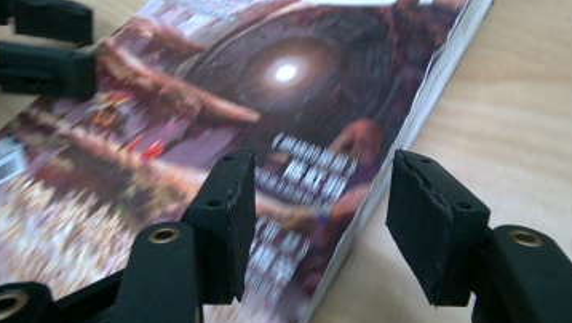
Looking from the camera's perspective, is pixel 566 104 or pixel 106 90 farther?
pixel 106 90

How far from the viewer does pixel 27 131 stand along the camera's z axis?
0.604 ft

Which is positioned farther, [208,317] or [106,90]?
[106,90]

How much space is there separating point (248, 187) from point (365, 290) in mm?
61

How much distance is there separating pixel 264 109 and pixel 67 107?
111 millimetres

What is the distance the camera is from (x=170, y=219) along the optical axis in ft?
0.458

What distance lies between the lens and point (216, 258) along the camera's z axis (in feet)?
0.247

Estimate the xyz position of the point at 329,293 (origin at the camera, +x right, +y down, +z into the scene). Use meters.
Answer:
(0.016, 0.047, 0.122)

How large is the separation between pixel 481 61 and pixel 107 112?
0.610 feet

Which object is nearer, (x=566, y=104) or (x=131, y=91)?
(x=566, y=104)

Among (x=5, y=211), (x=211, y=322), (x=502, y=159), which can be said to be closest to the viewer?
(x=211, y=322)

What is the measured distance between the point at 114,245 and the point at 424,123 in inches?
5.48

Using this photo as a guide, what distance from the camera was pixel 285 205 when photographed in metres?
0.128

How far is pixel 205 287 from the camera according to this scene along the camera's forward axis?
77 millimetres

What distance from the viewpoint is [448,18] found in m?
0.145

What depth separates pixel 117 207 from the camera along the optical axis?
0.149m

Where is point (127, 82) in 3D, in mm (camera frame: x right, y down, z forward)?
(-86, -43, 190)

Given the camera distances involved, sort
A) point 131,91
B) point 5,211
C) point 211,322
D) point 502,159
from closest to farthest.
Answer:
1. point 211,322
2. point 502,159
3. point 5,211
4. point 131,91

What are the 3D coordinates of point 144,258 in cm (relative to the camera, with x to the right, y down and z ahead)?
(-2.5, 1.7, 6.3)

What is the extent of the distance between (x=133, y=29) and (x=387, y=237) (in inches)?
7.45

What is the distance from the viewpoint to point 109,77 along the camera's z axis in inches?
7.65

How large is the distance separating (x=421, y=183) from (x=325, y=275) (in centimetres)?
4.8

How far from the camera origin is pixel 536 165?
132 millimetres
